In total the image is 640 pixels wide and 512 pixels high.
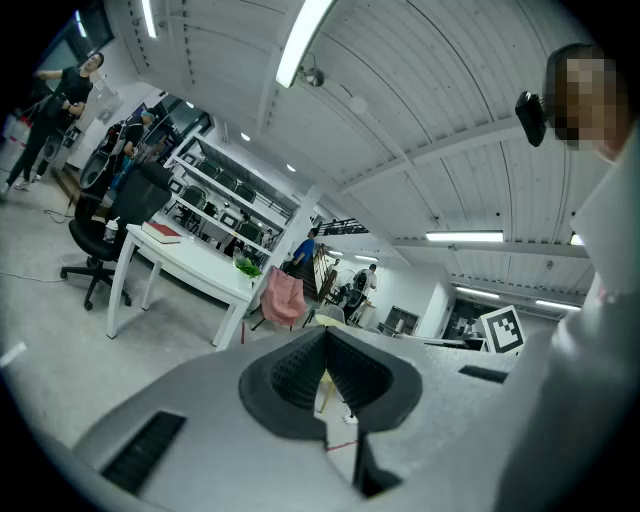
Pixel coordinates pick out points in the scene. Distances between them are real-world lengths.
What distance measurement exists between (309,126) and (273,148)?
0.84m

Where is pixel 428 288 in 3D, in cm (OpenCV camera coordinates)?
(282.1, 95.0, 348.5)

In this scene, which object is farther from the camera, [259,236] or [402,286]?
[402,286]

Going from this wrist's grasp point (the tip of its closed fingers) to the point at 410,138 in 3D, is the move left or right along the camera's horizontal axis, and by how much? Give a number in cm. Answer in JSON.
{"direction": "right", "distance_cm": 98.7}

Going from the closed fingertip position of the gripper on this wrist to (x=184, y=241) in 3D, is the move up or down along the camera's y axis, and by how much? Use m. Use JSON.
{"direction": "up", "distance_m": 0.139}

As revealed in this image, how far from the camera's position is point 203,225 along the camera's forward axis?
279.7 cm

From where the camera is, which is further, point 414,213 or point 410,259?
point 410,259

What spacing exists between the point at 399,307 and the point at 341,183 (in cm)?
355.3

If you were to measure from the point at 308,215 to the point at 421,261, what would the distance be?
141.97 inches

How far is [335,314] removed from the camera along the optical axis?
2.01 meters

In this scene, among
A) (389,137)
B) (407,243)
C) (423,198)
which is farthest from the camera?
(407,243)

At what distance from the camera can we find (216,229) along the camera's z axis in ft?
9.67

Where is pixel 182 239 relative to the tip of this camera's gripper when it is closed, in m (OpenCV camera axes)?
(-1.071, -0.155, 0.796)

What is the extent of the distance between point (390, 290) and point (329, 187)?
11.509 ft

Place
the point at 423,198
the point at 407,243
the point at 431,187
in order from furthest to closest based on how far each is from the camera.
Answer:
the point at 407,243 → the point at 423,198 → the point at 431,187

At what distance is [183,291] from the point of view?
1491 millimetres

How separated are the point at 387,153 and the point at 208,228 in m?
3.64

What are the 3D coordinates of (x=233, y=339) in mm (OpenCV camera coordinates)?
(-929, 909, 1322)

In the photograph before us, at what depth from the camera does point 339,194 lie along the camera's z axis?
2.88 meters

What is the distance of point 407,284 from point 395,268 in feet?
2.50

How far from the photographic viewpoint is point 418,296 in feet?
11.78

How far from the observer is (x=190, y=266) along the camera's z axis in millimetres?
596

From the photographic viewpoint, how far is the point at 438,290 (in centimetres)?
346.3

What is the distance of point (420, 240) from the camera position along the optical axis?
3.07 meters

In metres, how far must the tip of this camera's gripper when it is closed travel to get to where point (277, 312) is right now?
1.98

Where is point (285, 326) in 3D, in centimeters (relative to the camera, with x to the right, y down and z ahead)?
(-61.7, 123.7, 234.9)

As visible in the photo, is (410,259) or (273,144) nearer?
(273,144)
